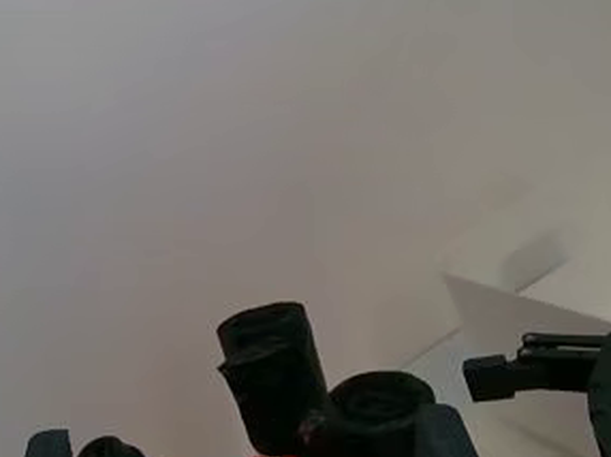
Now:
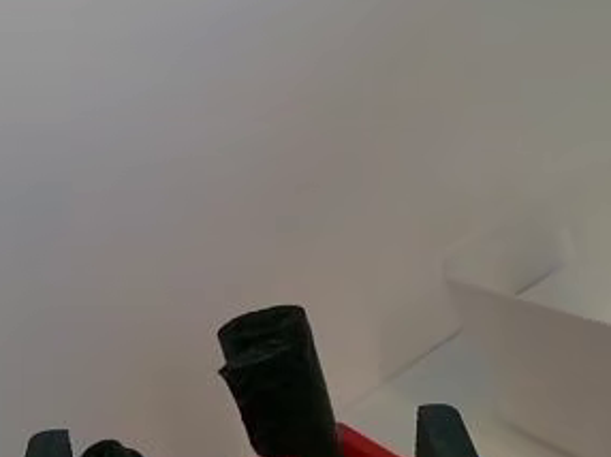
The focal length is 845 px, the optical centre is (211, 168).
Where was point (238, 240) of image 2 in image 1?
[238, 236]
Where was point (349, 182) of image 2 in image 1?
[349, 179]
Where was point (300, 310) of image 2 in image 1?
[299, 307]
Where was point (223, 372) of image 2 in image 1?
[222, 369]
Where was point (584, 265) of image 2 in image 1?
[585, 262]
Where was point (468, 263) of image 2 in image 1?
[469, 260]
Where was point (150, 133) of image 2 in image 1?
[150, 129]
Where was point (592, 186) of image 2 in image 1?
[593, 183]
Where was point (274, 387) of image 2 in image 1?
[274, 384]
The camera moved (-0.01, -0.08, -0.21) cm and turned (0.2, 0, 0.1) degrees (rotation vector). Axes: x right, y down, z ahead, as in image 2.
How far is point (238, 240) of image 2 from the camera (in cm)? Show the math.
In image 1: (238, 236)
Lens distortion: small
With the camera's turn undone = (238, 236) rotated by (-0.2, 0, -0.1) degrees = (238, 239)
Shift in y = 239 - 240 = -1 px, too small to triangulate
Depth by eye ≈ 56.7 cm
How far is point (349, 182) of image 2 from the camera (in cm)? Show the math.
In image 1: (349, 179)
Lens distortion: small
With the camera's turn undone = (349, 179) rotated by (-0.2, 0, -0.1) degrees = (349, 182)
Shift in x = 349 - 349 = 0 px, too small to triangulate
Depth by eye ≈ 60.6 cm
